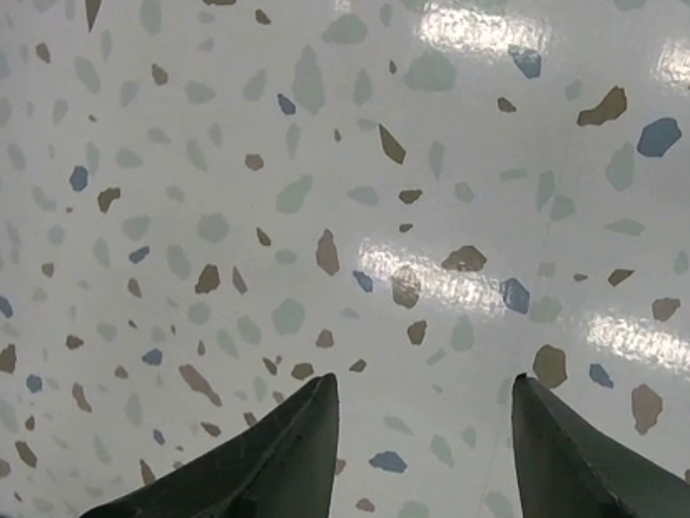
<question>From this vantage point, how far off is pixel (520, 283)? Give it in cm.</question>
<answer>26.1 centimetres from the camera.</answer>
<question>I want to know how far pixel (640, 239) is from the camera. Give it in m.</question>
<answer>I'd say 0.234 metres.</answer>
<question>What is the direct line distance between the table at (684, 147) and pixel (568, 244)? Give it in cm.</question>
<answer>They're about 5.4 centimetres apart.</answer>
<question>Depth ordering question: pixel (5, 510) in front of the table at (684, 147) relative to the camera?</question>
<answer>no</answer>
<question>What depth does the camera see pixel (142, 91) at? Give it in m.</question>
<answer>About 0.341 metres.</answer>
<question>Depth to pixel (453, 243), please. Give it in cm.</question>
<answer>Maybe 27.3 centimetres.</answer>
